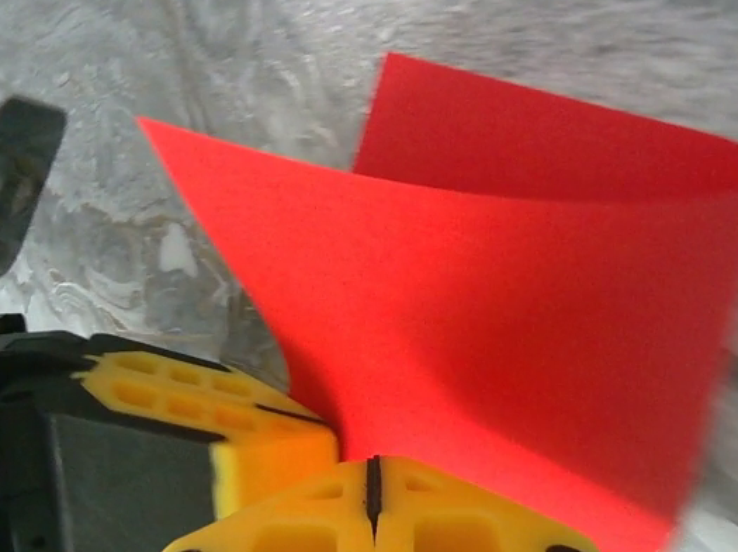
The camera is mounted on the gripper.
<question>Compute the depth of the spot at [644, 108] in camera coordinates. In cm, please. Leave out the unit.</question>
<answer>9.7</answer>
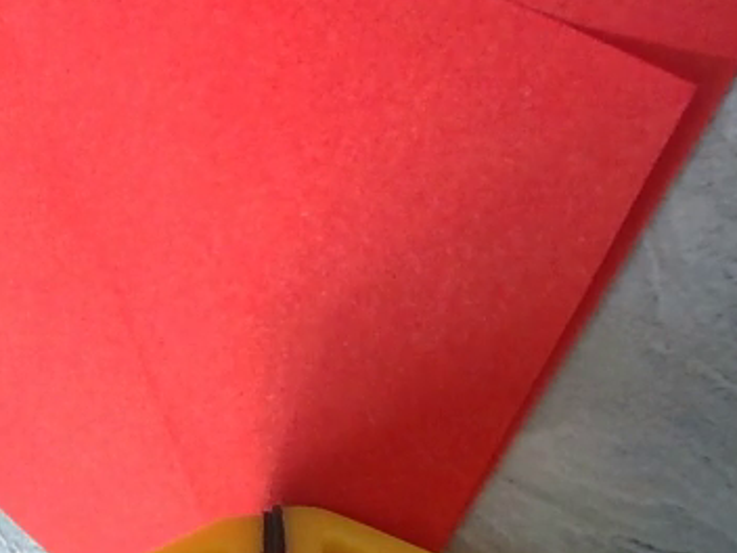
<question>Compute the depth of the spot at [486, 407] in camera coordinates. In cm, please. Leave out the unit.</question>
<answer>7.9</answer>
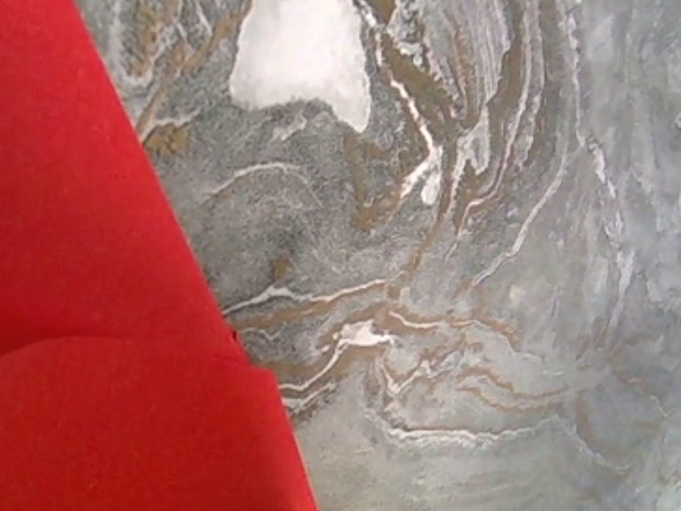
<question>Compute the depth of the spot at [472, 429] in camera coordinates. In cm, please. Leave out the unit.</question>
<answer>12.5</answer>
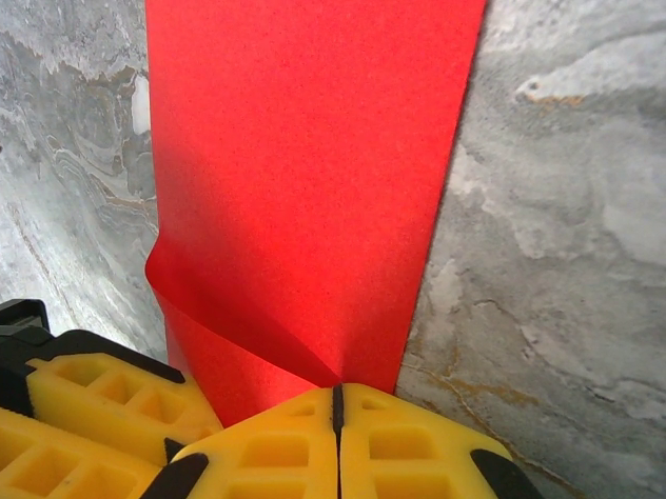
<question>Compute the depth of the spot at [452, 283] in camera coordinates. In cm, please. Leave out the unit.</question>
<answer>7.0</answer>
